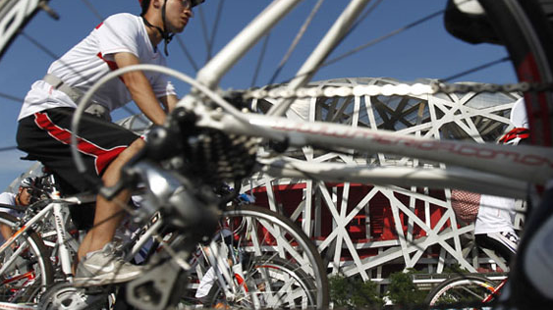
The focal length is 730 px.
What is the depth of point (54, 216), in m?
3.27
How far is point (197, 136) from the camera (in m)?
1.56
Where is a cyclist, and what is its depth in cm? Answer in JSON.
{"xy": [102, 131], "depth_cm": 273.8}
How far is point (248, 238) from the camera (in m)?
2.93
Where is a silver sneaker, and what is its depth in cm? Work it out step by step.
Location: (104, 269)
Opposite edges: (75, 271), (141, 267)
Span in the image = √((141 - 75)² + (271 - 267)²) = 66 px
True span ≈ 22.4 cm
Distance = focal length × true span / span in the image = 730 × 22.4 / 66 = 247.8 cm
